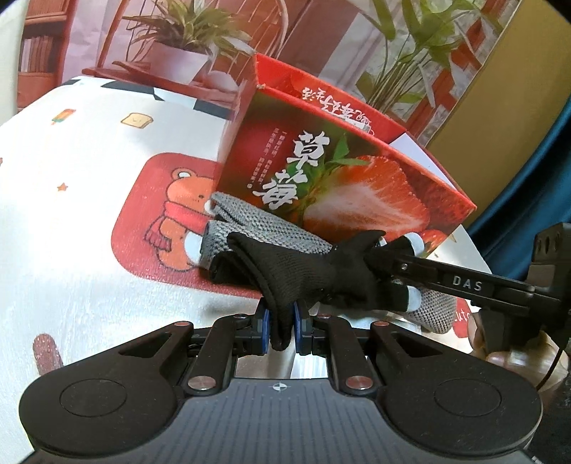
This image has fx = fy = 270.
lens-to-spot at (290, 31) distance: 449 mm
direct distance the spot at (104, 282)–the spot at (171, 151): 181 mm
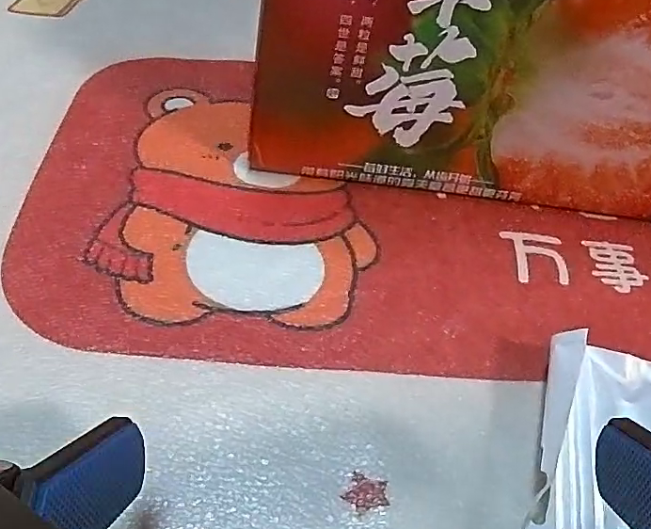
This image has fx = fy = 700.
lens-to-spot at (177, 505) distance: 162 mm
direct distance the spot at (468, 252)–the spot at (204, 486): 125 mm
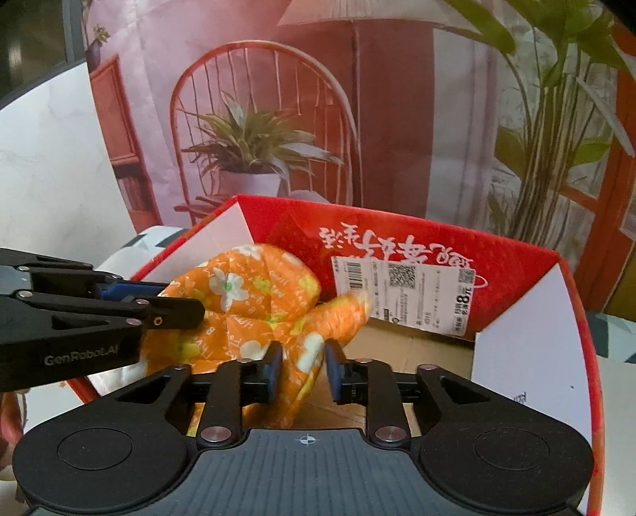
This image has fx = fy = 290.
lens-to-spot at (415, 380) distance: 84 mm
direct distance the spot at (200, 158)–the spot at (406, 288): 510 mm
